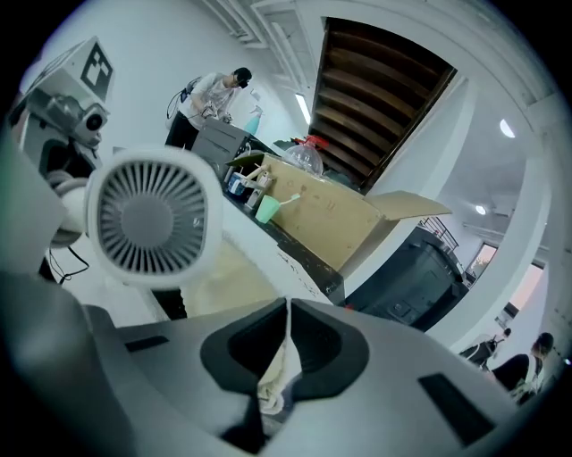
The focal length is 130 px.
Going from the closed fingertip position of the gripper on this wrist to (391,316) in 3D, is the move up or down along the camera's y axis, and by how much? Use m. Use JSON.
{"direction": "down", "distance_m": 0.516}

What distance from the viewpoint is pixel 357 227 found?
1.473 ft

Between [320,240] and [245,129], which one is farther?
[245,129]

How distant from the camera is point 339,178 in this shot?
4.391 ft

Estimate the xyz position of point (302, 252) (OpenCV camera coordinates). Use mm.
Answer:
(55, 78, 518)

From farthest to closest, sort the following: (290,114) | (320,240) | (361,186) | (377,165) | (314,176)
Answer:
1. (290,114)
2. (361,186)
3. (377,165)
4. (320,240)
5. (314,176)

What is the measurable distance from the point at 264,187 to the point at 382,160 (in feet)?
6.28

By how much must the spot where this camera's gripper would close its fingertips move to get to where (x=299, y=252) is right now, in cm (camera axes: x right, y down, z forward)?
(5.1, 2.4, 40.0)

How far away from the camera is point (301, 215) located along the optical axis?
0.53m

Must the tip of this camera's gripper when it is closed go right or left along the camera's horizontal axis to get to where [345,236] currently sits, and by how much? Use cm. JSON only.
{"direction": "right", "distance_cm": 21.8}

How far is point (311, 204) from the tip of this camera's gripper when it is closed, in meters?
0.43

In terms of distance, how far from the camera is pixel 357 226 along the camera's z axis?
44.7 centimetres

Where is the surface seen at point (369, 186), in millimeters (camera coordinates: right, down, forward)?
(1429, -795, 2102)

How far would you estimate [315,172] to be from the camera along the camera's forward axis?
67.6 centimetres

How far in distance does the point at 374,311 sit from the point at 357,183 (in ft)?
6.88

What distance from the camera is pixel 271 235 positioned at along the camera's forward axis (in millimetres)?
490

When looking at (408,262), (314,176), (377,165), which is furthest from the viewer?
(377,165)

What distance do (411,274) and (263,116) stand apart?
3497 millimetres

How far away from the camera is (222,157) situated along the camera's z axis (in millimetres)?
769

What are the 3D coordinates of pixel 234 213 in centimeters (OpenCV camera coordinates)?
(-19.9, -6.8, 47.9)

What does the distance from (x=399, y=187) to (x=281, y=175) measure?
96.8 cm

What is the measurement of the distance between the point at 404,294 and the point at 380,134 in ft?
6.11

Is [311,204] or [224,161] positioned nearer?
[311,204]

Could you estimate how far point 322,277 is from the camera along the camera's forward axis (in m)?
0.46

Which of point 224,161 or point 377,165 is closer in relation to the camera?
point 224,161

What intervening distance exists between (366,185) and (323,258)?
2165 mm

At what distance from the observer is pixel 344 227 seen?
1.539 feet
